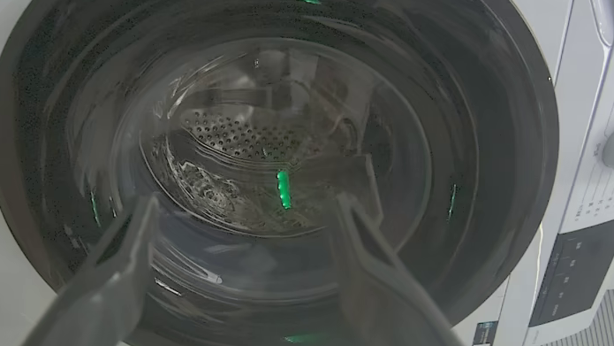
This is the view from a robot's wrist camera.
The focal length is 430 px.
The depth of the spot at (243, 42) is 0.34 m.
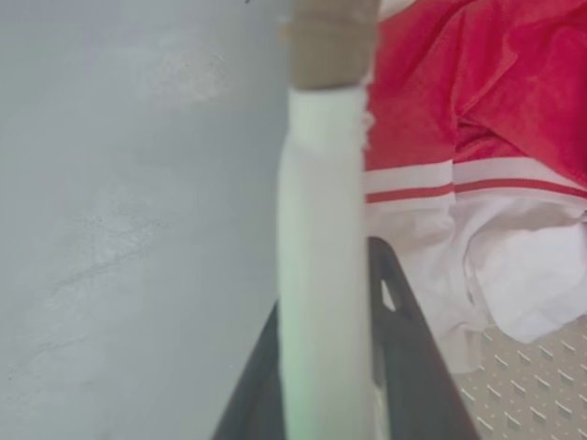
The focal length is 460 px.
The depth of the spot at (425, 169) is 0.18 m.
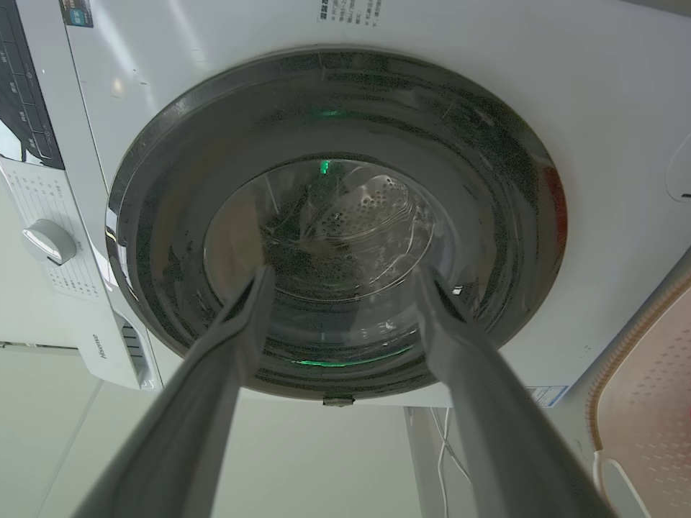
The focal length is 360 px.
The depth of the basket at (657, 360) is 0.42 m.
